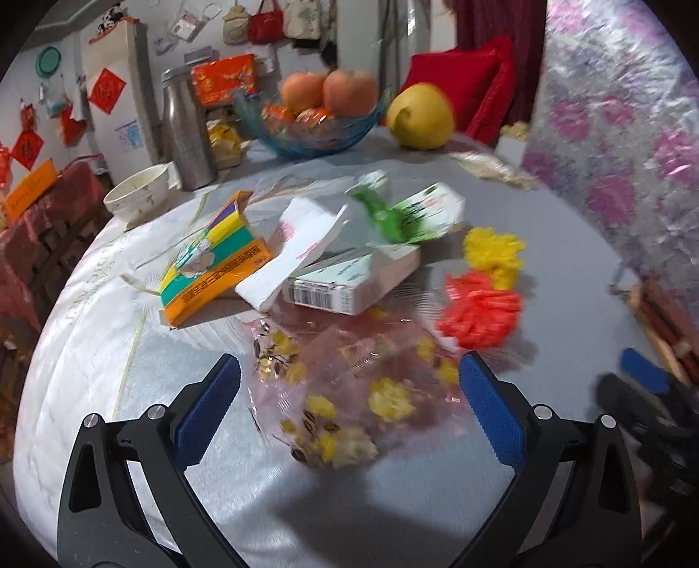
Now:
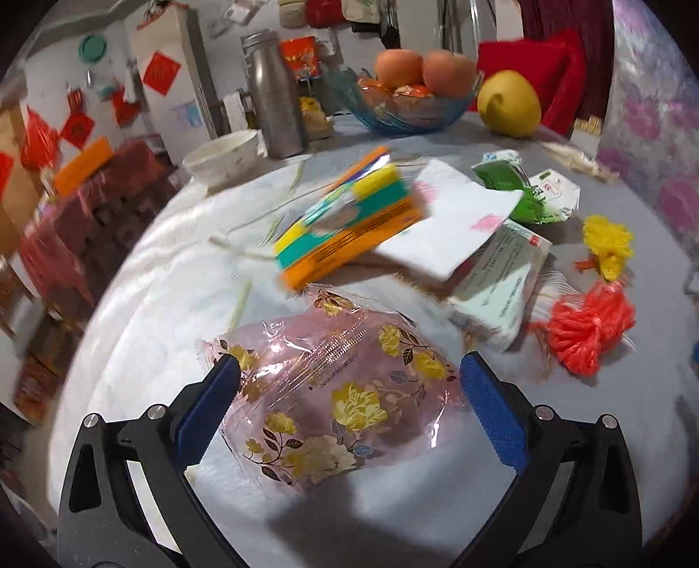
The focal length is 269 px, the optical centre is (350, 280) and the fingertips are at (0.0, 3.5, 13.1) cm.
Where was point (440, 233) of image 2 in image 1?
[271, 273]
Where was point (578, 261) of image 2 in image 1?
[457, 276]
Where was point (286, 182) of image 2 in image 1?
[188, 217]
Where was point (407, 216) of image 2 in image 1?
[259, 258]
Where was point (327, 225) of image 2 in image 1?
[192, 269]
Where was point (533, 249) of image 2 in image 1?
[389, 270]
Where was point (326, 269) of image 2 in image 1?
[196, 306]
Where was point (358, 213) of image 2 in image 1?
[214, 258]
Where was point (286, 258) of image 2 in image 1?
[165, 297]
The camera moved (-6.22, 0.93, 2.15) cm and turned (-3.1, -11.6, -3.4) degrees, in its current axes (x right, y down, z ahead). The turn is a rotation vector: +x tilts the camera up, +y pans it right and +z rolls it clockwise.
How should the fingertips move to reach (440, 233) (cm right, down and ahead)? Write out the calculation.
Same point in image 1: (271, 273)
Lens distortion: small
With the camera's turn undone = (271, 273) rotated by (3.1, 11.6, 3.4) degrees = (328, 256)
Shift in x = 328 - 440 = -112 px
Pixels from centre = 328 - 350 = -22 px
Depth = (focal length * move right - pixels from centre * move ahead) / shift = (269 * (-6.22) - (-22) * 2.15) / (-112) = (-1673.18 - (-47.3)) / (-112) = -1625.88 / (-112) = 14.5 cm
Right of the camera ~ 5.1 cm
Down from the camera ~ -2.6 cm
From the fingertips = (right, down, depth) - fingertips = (5.1, -2.6, 14.5) - (0.0, 3.5, 13.1) = (5.1, -6.1, 1.4) cm
Between the fingers? no
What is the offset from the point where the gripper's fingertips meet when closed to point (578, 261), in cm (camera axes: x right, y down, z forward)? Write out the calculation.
Same point in image 1: (457, 276)
Lens distortion: too large to triangulate
Estimated depth ~ 16.7 cm
Right of the camera ~ 19.4 cm
Down from the camera ~ -1.6 cm
From the fingertips = (right, down, depth) - fingertips = (19.4, -1.6, 16.7) - (0.0, 3.5, 13.1) = (19.4, -5.1, 3.6) cm
Between the fingers? no
